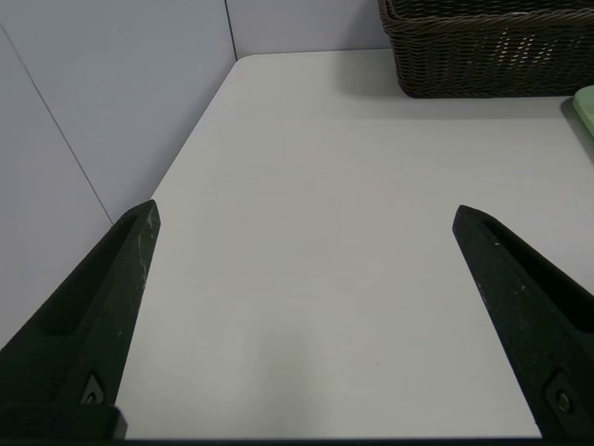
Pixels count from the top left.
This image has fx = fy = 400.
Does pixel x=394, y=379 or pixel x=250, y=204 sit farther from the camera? pixel x=250, y=204
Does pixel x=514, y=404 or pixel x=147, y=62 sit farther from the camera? pixel x=147, y=62
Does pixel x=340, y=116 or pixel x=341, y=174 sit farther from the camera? pixel x=340, y=116
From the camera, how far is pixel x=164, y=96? around 0.446 m
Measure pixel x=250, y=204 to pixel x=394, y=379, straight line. around 0.202 m
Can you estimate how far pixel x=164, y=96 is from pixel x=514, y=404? around 0.427 m
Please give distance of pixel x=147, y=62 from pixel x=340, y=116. around 0.223 m
